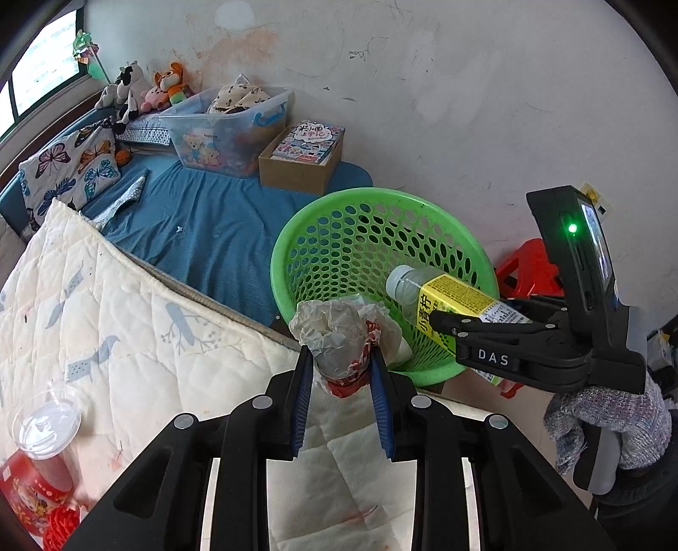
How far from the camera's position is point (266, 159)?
664mm

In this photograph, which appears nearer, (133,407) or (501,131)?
(133,407)

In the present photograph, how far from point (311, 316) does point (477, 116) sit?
80.7 centimetres

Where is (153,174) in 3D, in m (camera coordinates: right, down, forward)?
(-0.752, -0.465, 0.790)

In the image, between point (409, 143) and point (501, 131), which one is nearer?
point (501, 131)

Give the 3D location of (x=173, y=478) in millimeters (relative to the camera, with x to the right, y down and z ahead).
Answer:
(-40, 46, 41)

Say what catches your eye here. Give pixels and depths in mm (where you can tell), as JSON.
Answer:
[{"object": "green mesh basket", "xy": [322, 229]}, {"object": "white quilt", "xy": [106, 322]}, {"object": "clear bin", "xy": [229, 127]}, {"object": "bottle", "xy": [449, 301], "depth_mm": 191}, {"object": "blue sheet", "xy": [204, 221], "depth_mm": 653}]

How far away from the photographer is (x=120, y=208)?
0.660 m

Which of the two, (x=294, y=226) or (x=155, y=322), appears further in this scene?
(x=294, y=226)

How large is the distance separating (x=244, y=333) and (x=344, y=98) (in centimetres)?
83.1

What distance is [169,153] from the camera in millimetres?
873

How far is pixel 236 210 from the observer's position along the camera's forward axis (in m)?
0.684

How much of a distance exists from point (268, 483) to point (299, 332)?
110 mm

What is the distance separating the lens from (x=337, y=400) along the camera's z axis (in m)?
0.165

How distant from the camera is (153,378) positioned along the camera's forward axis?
155 mm

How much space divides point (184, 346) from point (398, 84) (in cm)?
83.3

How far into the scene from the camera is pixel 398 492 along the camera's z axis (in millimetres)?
133

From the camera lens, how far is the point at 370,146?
802 millimetres
